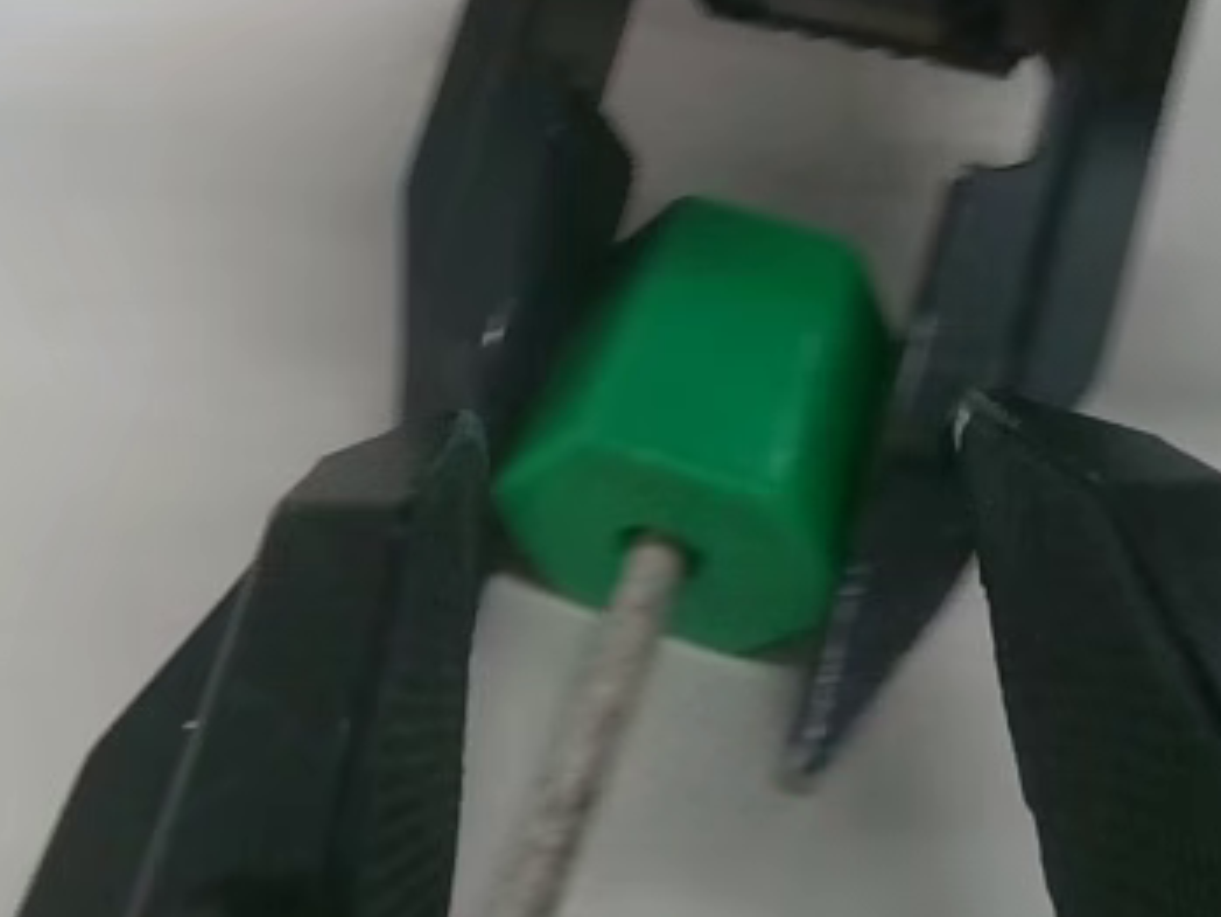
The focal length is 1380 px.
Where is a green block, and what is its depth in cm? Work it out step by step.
Location: (708, 411)
Endpoints: (563, 368), (860, 474)
Span in pixels = sqrt((860 - 563)**2 + (474 - 368)**2) = 315 px
Actual span ~ 2.4 cm
Distance = focal length * actual span / span in pixels = 1380 * 2.4 / 315 = 10.5 cm
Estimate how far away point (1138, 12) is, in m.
0.11
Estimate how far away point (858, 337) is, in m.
0.11
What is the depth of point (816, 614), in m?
0.10
